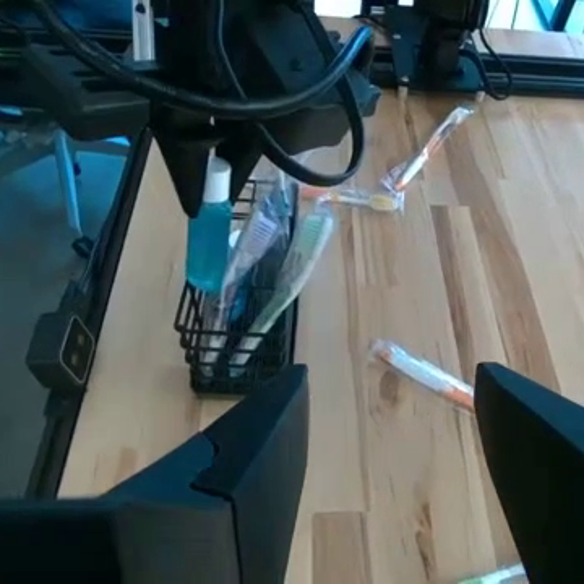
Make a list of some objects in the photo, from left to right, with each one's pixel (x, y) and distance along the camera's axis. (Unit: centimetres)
black wire basket: [214, 359], 38.8 cm
wrapped toothbrush: [265, 226], 31.8 cm
wrapped toothbrush: [313, 231], 31.1 cm
wrapped toothbrush: [382, 201], 57.1 cm
wrapped toothbrush: [398, 179], 59.7 cm
wrapped toothbrush: [424, 372], 45.2 cm

